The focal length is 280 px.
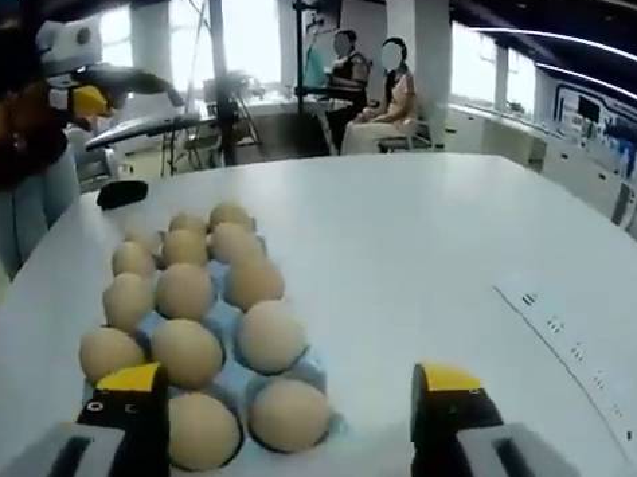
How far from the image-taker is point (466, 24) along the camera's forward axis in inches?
148.51

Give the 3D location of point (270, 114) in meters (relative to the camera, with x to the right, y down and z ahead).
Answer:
(-0.351, -0.951, 2.005)

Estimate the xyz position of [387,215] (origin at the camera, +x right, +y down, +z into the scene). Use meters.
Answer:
(0.094, -0.031, 0.377)

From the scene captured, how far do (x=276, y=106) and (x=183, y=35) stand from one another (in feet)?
9.548

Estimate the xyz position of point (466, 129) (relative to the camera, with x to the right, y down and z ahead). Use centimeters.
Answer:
(162.5, -115.2, 258.8)

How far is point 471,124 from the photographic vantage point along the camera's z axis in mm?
2513

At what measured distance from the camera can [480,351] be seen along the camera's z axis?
188 mm

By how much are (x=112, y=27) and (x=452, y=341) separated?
5093 millimetres

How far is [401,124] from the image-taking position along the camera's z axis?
1920 mm

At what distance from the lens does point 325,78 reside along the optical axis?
5.093ft

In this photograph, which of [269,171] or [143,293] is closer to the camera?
[143,293]

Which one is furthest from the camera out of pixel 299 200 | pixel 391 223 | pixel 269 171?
pixel 269 171

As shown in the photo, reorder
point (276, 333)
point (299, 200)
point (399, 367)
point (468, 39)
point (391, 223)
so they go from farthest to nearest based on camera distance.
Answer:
1. point (468, 39)
2. point (299, 200)
3. point (391, 223)
4. point (399, 367)
5. point (276, 333)

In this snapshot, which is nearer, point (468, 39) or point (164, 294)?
point (164, 294)

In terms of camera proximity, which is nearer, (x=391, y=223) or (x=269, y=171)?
(x=391, y=223)

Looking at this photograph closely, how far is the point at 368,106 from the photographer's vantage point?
7.001 ft

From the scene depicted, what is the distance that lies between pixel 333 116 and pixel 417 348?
2.152 metres

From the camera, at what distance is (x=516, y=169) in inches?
25.66

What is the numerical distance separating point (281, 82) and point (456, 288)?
4421mm

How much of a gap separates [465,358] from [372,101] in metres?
2.380

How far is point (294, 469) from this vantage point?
0.318 ft

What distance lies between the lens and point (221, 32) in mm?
542

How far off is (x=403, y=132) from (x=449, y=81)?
271.1 centimetres
